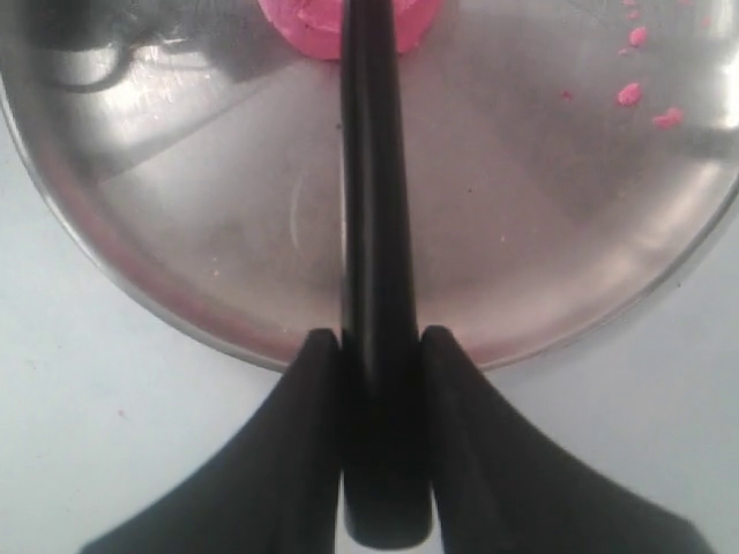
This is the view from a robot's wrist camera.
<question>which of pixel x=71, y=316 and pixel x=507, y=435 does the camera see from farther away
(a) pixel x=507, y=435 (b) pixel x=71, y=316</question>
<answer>(b)</answer>
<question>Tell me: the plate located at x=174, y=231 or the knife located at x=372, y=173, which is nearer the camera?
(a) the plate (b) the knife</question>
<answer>(b)</answer>
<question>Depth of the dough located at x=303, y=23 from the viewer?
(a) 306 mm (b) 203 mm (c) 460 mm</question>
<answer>(b)</answer>
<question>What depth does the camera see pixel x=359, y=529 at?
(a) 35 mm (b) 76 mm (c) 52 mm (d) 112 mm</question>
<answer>(d)</answer>
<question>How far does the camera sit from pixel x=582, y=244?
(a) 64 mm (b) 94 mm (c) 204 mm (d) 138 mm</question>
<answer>(c)</answer>
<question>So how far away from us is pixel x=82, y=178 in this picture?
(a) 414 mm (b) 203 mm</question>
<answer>(b)</answer>
